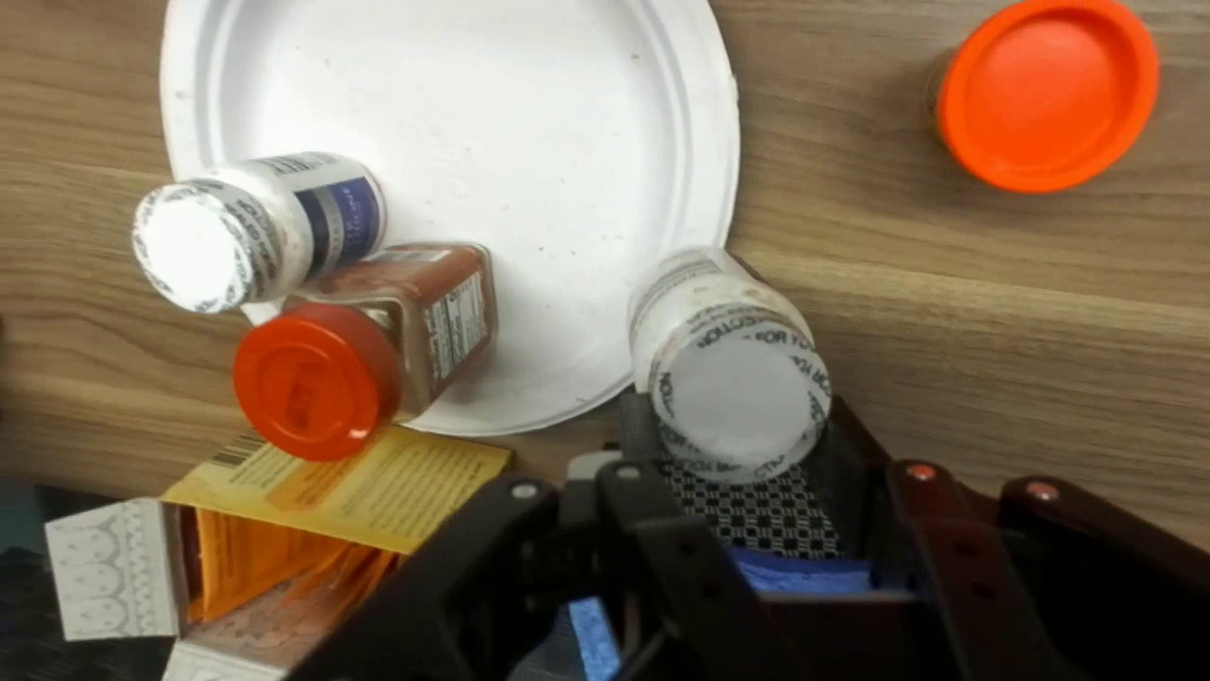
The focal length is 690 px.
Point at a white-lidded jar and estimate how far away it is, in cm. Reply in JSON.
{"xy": [250, 228], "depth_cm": 20.8}
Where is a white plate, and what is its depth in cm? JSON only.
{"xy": [535, 116], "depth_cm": 26.1}
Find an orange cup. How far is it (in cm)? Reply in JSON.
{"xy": [1044, 91], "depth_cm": 18.9}
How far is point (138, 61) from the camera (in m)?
0.280
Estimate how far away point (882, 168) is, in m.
0.249
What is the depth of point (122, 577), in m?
0.261
